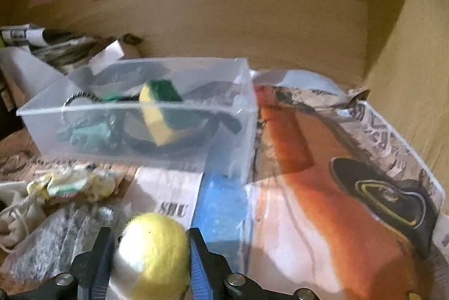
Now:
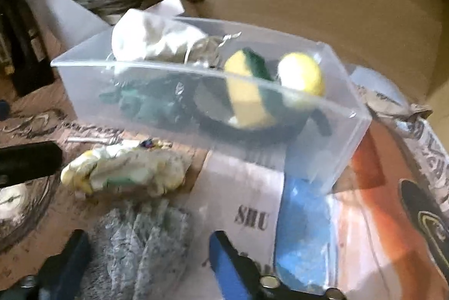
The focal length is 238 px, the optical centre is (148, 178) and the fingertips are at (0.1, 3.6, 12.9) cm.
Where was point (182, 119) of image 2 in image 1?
[117, 144]
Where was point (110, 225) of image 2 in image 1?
[59, 218]
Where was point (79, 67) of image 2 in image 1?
[38, 115]
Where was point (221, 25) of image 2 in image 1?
[152, 62]
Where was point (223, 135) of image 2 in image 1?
[150, 151]
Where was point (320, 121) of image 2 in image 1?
[230, 124]
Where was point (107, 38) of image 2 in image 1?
[59, 87]
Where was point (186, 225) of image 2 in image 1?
[111, 218]
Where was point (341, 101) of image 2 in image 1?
[235, 102]
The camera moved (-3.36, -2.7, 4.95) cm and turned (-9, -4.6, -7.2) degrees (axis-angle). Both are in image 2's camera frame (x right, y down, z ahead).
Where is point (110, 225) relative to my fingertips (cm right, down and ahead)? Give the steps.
Match in image 1: (59, 218)
Lens distortion: small
With the camera's turn undone = (59, 218) rotated by (9, 4.6, 7.2) degrees = (79, 170)
Shift in y = 170 - 225 = -55 px
Pixels from centre = 170 - 178 = -8 px
Depth = (focal length * move down - pixels from centre * move ahead) / shift = (238 * (-2.7) - (-8) * 4.95) / (-55) = (-642.6 - (-39.6)) / (-55) = -603 / (-55) = 11.0 cm
Right of the camera = (x - centre x) * depth / focal length = (110 - 148) * 11.0 / 238 = -1.8 cm
Down from the camera = (y - centre y) * depth / focal length = (225 - 178) * 11.0 / 238 = 2.2 cm
From the fingertips = (right, down, depth) - fingertips = (-1.8, 2.2, 11.0) - (0.1, 3.6, 12.9) = (-1.9, -1.4, -1.9) cm
Would the fingertips close on that exact spot? no
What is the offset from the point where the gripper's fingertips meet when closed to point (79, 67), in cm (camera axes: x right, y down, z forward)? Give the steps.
Match in image 1: (38, 115)
Lens distortion: too large to triangulate
Depth: about 17.4 cm
Right of the camera: about -5.7 cm
Down from the camera: about -9.0 cm
From the fingertips = (right, down, depth) - fingertips = (-5.7, -9.0, 17.4) - (0.1, 3.6, 12.9) = (-5.8, -12.6, 4.5) cm
Would the fingertips close on that exact spot? no
